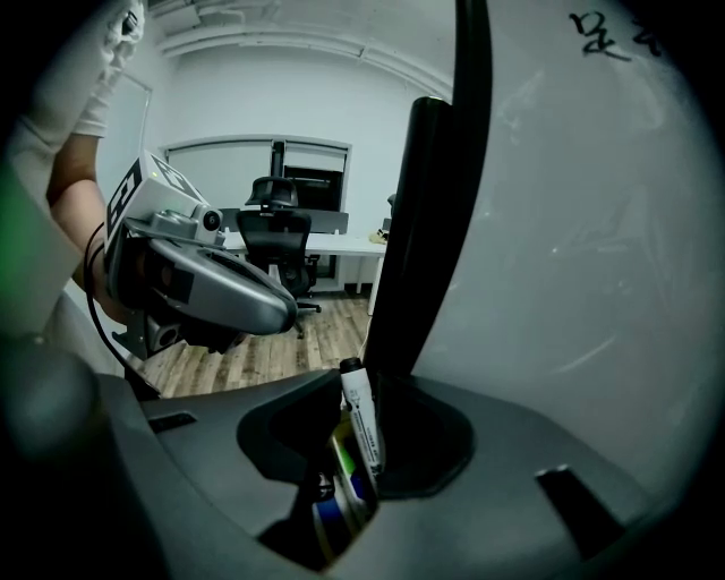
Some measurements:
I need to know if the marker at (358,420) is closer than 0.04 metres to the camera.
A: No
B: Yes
A
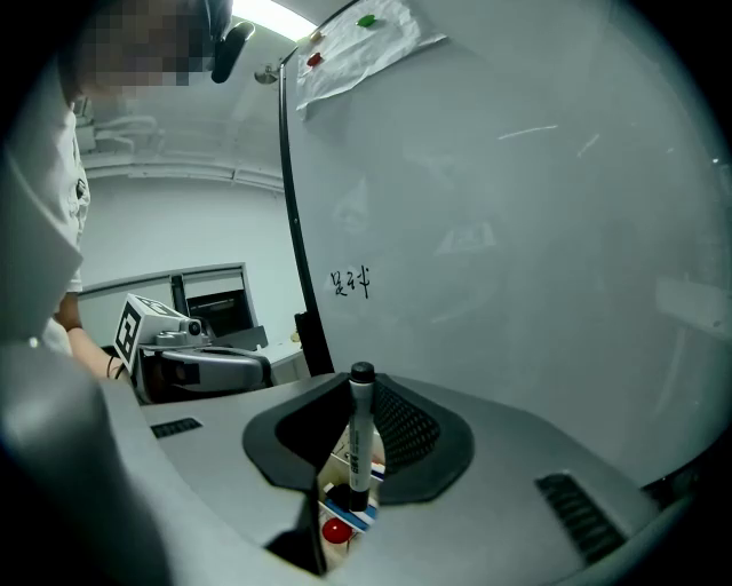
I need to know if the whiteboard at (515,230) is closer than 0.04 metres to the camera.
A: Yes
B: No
B
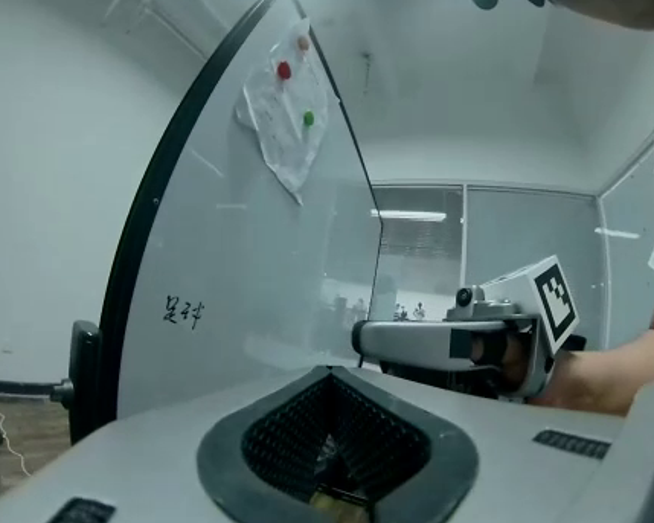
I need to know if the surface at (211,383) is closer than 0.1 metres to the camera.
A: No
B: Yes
A
